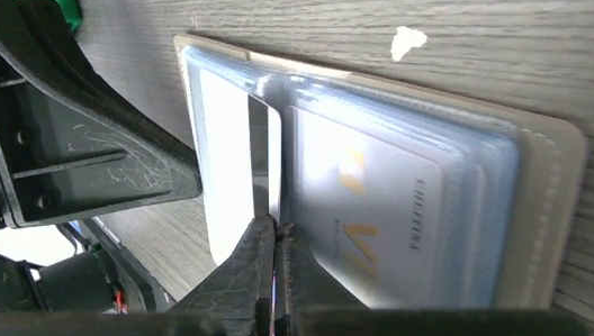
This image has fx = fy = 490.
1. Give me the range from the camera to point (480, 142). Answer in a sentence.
The z-distance from the camera to point (480, 142) is 9.5 centimeters.
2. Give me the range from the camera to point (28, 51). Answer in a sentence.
The z-distance from the camera to point (28, 51) is 20.1 centimeters.
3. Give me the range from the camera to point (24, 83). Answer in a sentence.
The z-distance from the camera to point (24, 83) is 20.3 centimeters.
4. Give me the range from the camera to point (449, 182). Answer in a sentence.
The z-distance from the camera to point (449, 182) is 9.9 centimeters.
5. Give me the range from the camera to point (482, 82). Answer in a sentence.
The z-distance from the camera to point (482, 82) is 9.9 centimeters.
